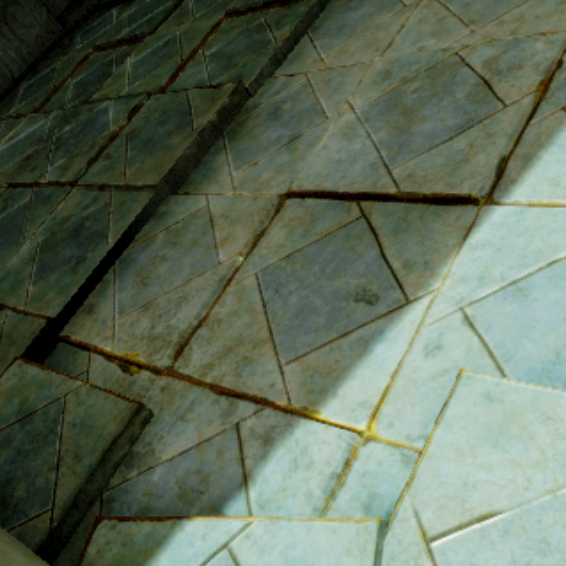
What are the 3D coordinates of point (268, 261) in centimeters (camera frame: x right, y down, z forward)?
(-4, -6, 225)

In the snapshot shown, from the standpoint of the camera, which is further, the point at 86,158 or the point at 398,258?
the point at 86,158

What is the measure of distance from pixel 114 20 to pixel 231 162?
3298 millimetres

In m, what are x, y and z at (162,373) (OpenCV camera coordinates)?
(-0.43, 0.34, 2.10)

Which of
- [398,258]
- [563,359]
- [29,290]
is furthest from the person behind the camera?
[29,290]

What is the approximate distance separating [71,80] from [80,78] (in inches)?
5.3

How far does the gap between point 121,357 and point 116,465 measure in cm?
53

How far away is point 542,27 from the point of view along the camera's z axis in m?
2.37

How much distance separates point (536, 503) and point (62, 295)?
225cm

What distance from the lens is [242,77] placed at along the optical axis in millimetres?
3395

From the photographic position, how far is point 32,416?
2.17m

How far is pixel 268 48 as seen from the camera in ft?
11.4

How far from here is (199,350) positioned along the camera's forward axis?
2.10 m

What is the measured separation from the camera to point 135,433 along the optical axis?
1.89 m

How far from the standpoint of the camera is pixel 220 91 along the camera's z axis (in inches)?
131

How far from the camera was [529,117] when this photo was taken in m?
2.06

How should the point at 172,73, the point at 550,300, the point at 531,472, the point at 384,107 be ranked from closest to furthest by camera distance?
the point at 531,472 → the point at 550,300 → the point at 384,107 → the point at 172,73

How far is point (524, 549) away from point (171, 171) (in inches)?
96.3

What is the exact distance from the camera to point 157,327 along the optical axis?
2280mm

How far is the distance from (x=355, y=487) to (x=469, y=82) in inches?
67.0

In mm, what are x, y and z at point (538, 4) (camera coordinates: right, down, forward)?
(1071, -1125, 2496)

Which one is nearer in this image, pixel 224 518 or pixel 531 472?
pixel 531 472

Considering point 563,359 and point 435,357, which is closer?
point 563,359
